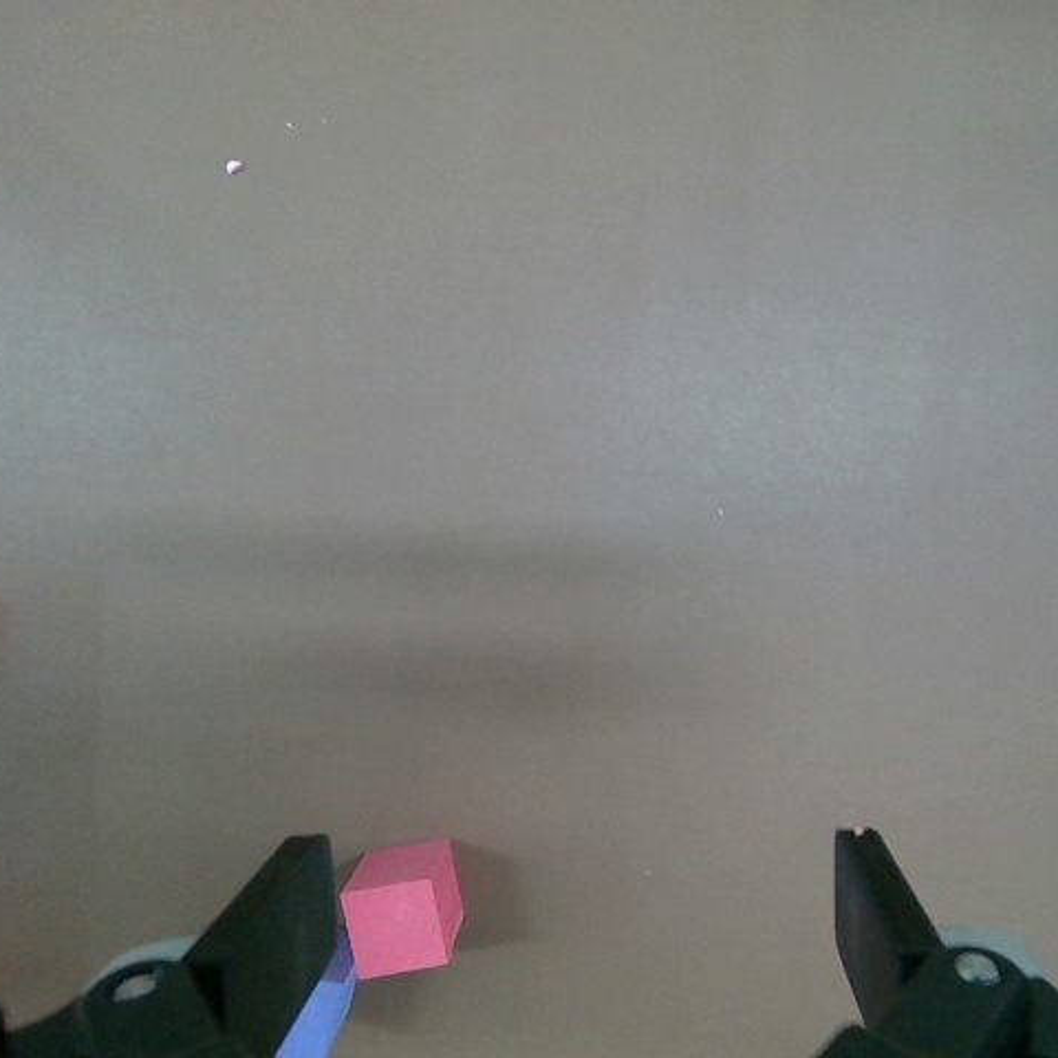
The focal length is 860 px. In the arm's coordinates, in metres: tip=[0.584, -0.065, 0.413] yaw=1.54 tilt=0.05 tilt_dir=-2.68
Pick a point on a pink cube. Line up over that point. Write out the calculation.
Pink cube: at (404, 913)
Going straight down, the gripper lands at: (635, 578)
Gap right in the picture ≈ -0.148 m
Gap up in the picture ≈ -0.206 m
Picture right, in the arm's axes = (cos(yaw), sin(yaw)) = (cos(1.54), sin(1.54)) = (0.031, 1.000)
Picture up, in the arm's axes = (-sin(yaw), cos(yaw)) = (-1.000, 0.031)
Move = gap right × picture right + gap up × picture up = -0.148 × (0.031, 1.000) + (-0.206) × (-1.000, 0.031) = (0.201, -0.154) m
New position = tip + move = (0.584, -0.065) + (0.201, -0.154) = (0.785, -0.219) m
Distance to move = √(0.201² + (-0.154)²) = 0.253 m
Lined up before moving (within 0.02 m)? 0.253 ≥ 0.02, so no
